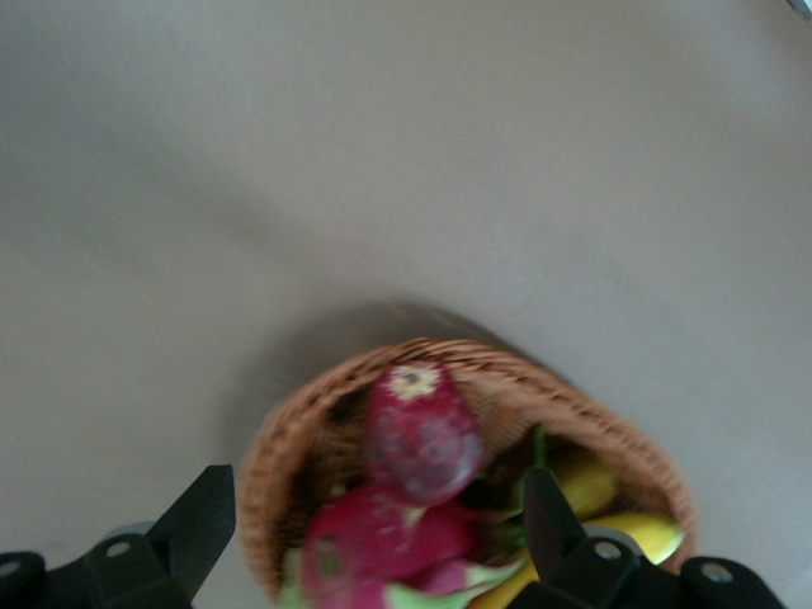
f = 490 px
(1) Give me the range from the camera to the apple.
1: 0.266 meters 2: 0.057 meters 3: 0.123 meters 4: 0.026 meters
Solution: 1: 0.266 meters
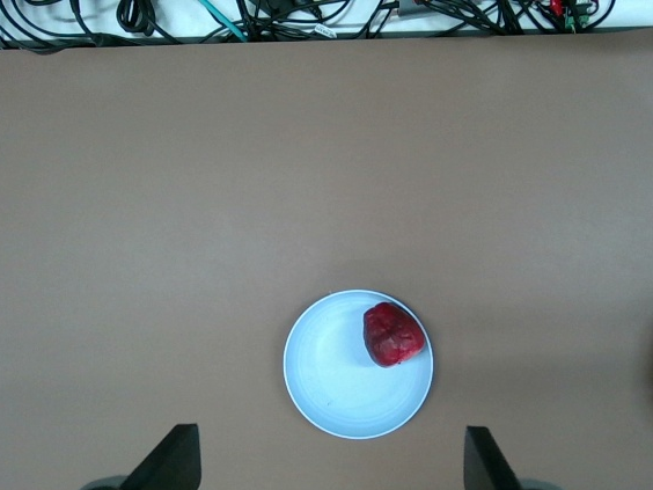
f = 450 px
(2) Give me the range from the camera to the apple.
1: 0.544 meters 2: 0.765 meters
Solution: 1: 0.544 meters
